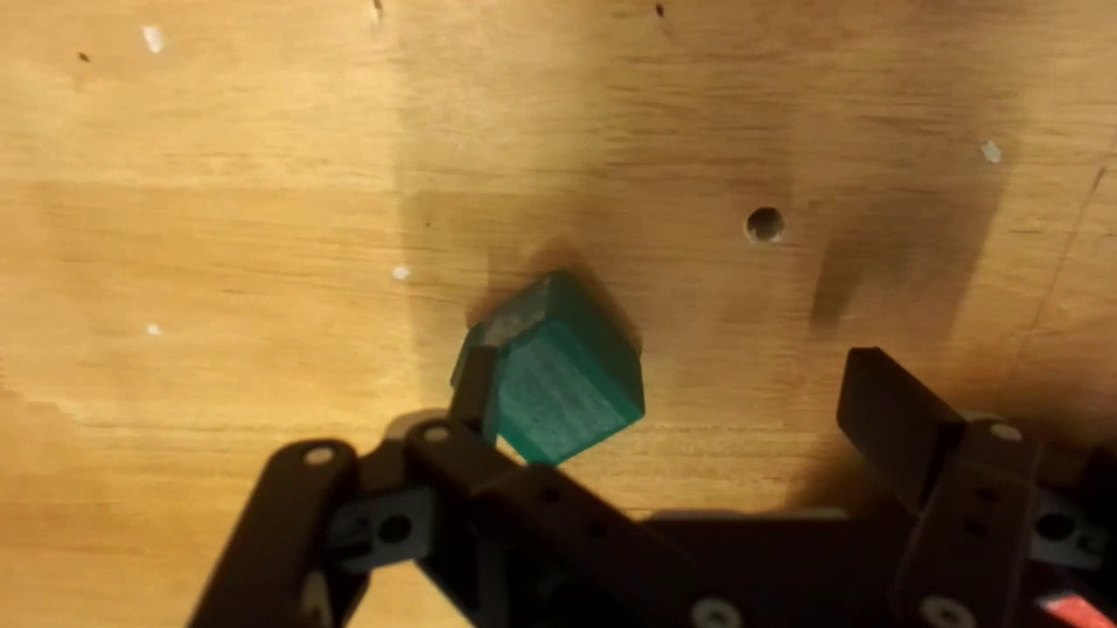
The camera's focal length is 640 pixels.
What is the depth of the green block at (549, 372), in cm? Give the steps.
Actual size ≈ 4.7 cm
Edge pixels: (497, 307), (603, 438)
Size in the image = √((603 - 497)² + (438 - 307)²) = 169 px
Distance = focal length · actual size / size in the image = 640 · 4.7 / 169 = 17.8 cm
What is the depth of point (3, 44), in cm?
15.6
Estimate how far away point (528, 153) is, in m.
0.164
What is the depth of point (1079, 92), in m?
0.151
